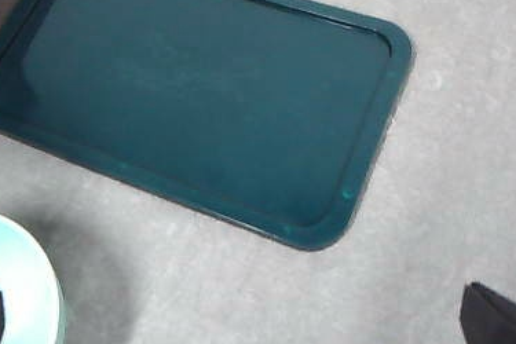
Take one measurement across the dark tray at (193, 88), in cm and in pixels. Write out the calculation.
True span ≈ 27.5 cm
Opposite edges: (13, 10), (380, 149)
Span in pixels = sqrt((380 - 13)^2 + (149 - 10)^2) = 392 px
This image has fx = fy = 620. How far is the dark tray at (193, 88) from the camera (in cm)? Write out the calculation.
Distance = focal length * true span / span in pixels = 620 * 27.5 / 392 = 43.5 cm
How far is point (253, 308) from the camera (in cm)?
34.8
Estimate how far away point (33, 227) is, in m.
0.383
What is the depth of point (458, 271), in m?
0.345
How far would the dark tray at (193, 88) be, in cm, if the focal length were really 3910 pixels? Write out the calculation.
Distance = focal length * true span / span in pixels = 3910 * 27.5 / 392 = 274.3 cm
